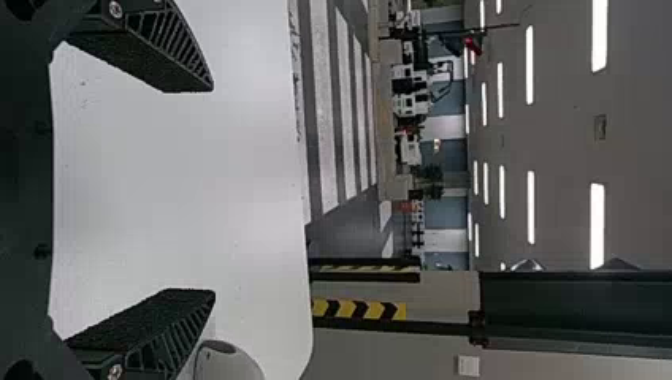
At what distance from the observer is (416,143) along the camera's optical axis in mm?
9240

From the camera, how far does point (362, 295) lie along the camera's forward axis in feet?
8.097

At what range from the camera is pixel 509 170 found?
7.480m

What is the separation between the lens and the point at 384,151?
6.938 m

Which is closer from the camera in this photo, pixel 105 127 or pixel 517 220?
pixel 105 127

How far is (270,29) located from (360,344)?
2200mm

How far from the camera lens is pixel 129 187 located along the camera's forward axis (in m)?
0.266

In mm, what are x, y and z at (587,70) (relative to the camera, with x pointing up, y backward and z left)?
(1295, -3732, -2689)

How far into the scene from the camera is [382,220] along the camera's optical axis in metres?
7.018

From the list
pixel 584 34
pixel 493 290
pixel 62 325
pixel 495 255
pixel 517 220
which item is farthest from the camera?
pixel 495 255

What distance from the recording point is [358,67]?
511.6 cm

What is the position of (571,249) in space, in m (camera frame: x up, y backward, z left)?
(-0.767, -4.295, -2.891)

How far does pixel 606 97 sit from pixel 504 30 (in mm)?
4779

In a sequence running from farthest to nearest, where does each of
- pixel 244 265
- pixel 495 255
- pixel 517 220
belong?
pixel 495 255
pixel 517 220
pixel 244 265

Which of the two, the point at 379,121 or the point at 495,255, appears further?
the point at 495,255

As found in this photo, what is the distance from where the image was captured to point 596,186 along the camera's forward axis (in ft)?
11.608

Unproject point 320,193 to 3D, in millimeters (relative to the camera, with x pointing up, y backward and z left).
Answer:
(-50, -3158, 187)

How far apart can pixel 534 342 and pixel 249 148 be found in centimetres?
147.2

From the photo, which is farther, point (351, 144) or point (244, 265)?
point (351, 144)

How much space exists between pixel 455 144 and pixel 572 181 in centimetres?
854.5

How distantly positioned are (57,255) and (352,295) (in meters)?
2.392

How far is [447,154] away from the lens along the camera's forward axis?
12517mm

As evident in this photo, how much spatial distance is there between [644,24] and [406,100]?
619.0cm
